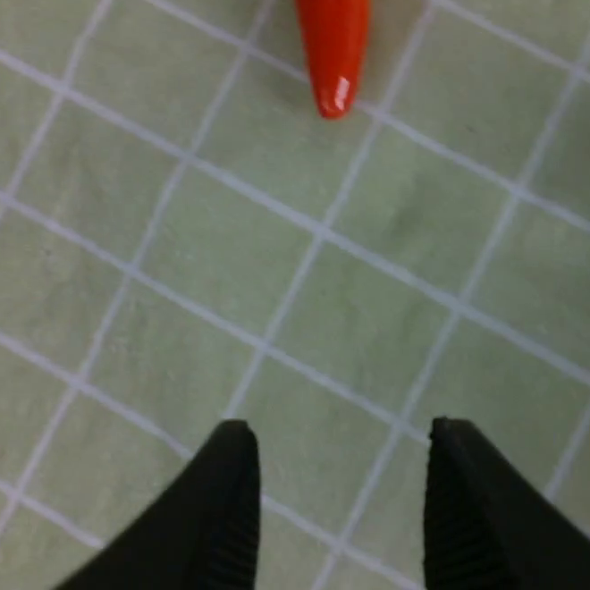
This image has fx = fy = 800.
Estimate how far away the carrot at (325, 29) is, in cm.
23.5
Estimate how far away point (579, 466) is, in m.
0.24
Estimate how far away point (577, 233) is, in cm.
24.5
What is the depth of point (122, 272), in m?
0.26
